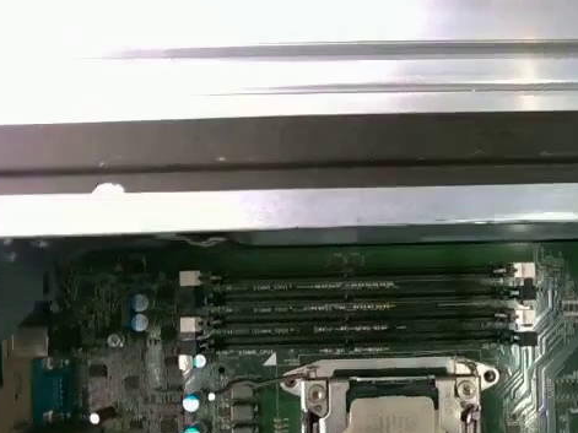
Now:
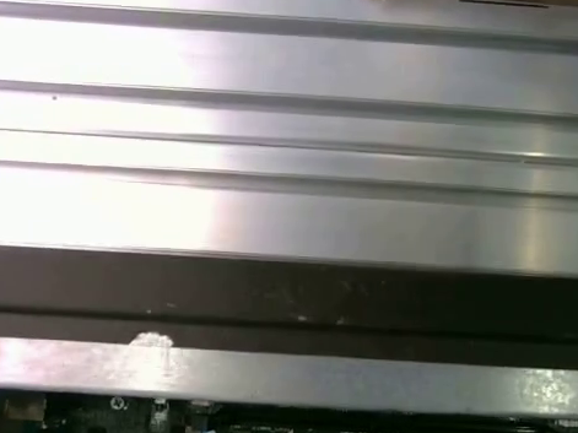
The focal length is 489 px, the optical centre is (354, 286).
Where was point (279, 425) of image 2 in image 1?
[262, 347]
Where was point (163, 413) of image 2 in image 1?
[157, 347]
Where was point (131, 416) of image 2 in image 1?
[128, 351]
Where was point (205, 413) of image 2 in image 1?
[194, 340]
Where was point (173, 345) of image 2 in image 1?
[125, 191]
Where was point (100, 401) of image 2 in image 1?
[98, 337]
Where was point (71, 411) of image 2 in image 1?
[73, 351]
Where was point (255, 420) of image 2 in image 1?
[241, 345]
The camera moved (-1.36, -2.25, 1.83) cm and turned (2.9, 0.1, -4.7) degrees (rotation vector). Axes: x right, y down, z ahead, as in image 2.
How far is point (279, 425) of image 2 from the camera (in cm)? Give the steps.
Match in image 1: (262, 347)
Lens distortion: small
Without the rotation = (262, 347) rotated by (-2.9, -0.1, 4.7) degrees = (255, 364)
Shift in y = 364 − 425 = -61 px
Pixels from centre = 364 − 286 = 78 px
Depth = (focal length × move down − pixels from centre × move ahead) / shift = (489 × (-2.25) − 78 × 1.83) / (-61) = (-1100.25 − 142.74) / (-61) = -1242.99 / (-61) = 20.4 cm
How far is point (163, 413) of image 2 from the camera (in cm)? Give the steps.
Match in image 1: (157, 347)
Lens distortion: small
Without the rotation = (157, 347) rotated by (-2.9, -0.1, 4.7) degrees = (149, 356)
Shift in y = 356 − 413 = -57 px
Pixels from centre = 356 − 286 = 70 px
Depth = (focal length × move down − pixels from centre × move ahead) / shift = (489 × (-2.25) − 70 × 1.83) / (-57) = (-1100.25 − 128.1) / (-57) = -1228.35 / (-57) = 21.5 cm
